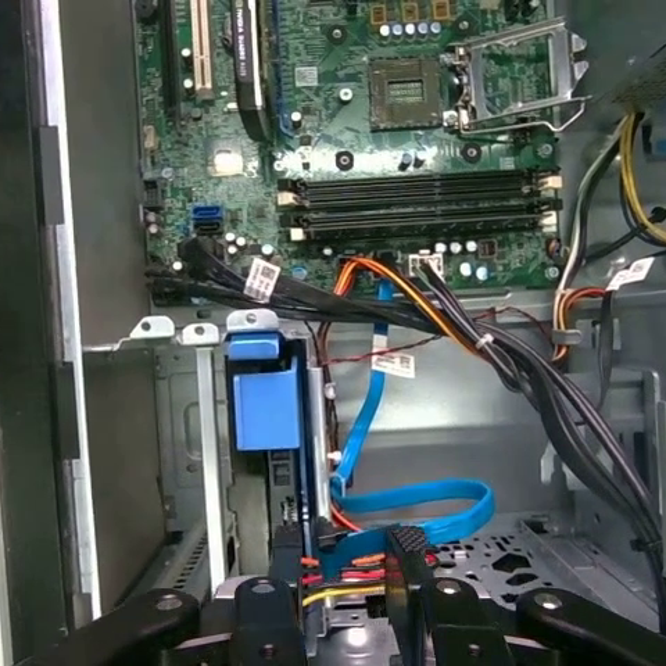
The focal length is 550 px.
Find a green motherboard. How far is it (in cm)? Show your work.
Position in the image: (348, 163)
Edge pixels: (142, 144), (555, 144)
Span in pixels = 555 − 142 = 413 px
Actual span ≈ 24.6 cm
Distance = focal length × actual span / span in pixels = 550 × 24.6 / 413 = 32.8 cm
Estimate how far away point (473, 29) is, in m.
0.324
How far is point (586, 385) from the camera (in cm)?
28.8
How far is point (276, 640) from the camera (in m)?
0.092
